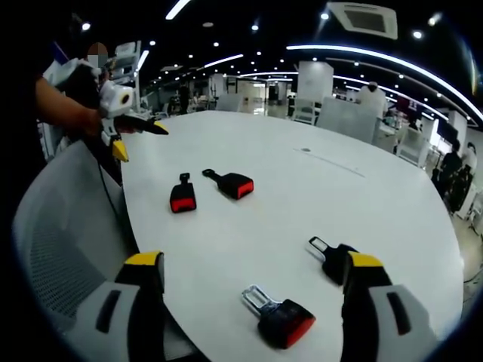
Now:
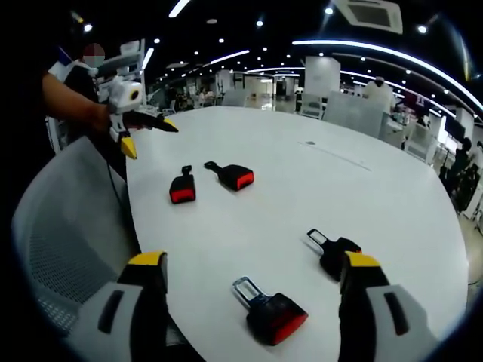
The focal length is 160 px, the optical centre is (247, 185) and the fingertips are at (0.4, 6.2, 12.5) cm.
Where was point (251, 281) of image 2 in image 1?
[260, 290]
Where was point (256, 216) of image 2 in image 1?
[258, 225]
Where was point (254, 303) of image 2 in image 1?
[264, 310]
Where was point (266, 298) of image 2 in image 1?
[276, 305]
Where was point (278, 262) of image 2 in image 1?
[282, 270]
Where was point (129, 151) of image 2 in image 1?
[121, 155]
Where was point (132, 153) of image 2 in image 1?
[124, 156]
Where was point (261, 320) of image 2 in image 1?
[272, 326]
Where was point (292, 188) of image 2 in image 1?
[291, 197]
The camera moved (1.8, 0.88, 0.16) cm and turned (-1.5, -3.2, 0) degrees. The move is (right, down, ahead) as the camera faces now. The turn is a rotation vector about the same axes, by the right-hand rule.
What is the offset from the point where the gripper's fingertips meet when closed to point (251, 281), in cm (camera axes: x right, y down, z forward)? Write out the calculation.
Same point in image 1: (260, 290)
Lens distortion: large, but it mostly cancels out here
Without the rotation = (260, 290) rotated by (1.5, 3.2, 0) degrees = (269, 285)
Shift in x = 269 − 251 = 18 px
Pixels from centre = 269 − 247 = 22 px
Depth = (focal length × move right − pixels from centre × move ahead) ÷ shift = (160 × 1.8 − 22 × 0.16) ÷ 18 = (288 − 3.52) ÷ 18 = 284.48 ÷ 18 = 15.8 cm
Right of the camera ≈ 0.5 cm
Down from the camera ≈ 11.0 cm
Offset = (right, down, depth) − fingertips = (0.5, 11.0, 15.8) − (0.4, 6.2, 12.5) = (0.1, 4.8, 3.3) cm
If I closed now, would that point be between the fingertips? no
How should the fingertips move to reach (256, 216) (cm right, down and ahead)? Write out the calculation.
Same point in image 1: (258, 225)
Lens distortion: small
Without the rotation = (258, 225) rotated by (1.5, 3.2, 0) degrees = (267, 221)
Shift in x = 267 − 256 = 11 px
Pixels from centre = 267 − 247 = 20 px
Depth = (focal length × move right − pixels from centre × move ahead) ÷ shift = (160 × 1.8 − 20 × 0.16) ÷ 11 = (288 − 3.2) ÷ 11 = 284.8 ÷ 11 = 25.9 cm
Right of the camera ≈ 1.6 cm
Down from the camera ≈ 5.1 cm
Offset = (right, down, depth) − fingertips = (1.6, 5.1, 25.9) − (0.4, 6.2, 12.5) = (1.2, -1.1, 13.4) cm
If I closed now, would that point be between the fingertips? no
